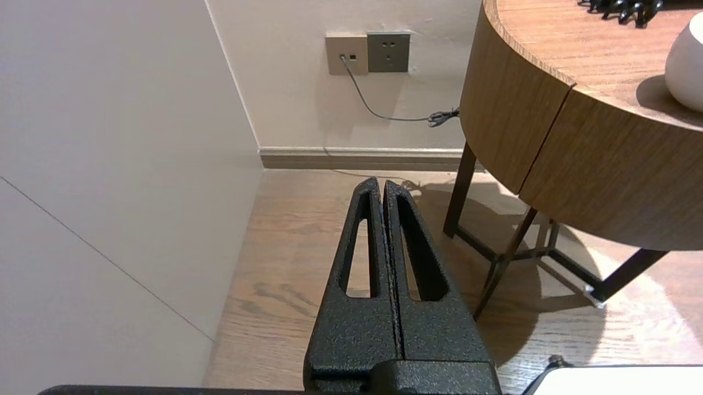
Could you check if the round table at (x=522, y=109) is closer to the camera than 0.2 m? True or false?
False
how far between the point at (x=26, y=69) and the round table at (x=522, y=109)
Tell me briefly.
Just about 0.485 m.
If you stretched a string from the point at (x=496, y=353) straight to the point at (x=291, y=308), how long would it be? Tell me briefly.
approx 0.436 m
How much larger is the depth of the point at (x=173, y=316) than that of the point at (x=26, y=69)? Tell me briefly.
I'd say 0.265 m.
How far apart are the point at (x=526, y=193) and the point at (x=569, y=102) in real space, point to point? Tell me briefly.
0.124 m
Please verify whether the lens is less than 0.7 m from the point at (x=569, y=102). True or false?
True
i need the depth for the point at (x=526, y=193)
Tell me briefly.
About 0.398 m from the camera.
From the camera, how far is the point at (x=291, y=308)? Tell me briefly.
It's roughly 0.788 m from the lens.
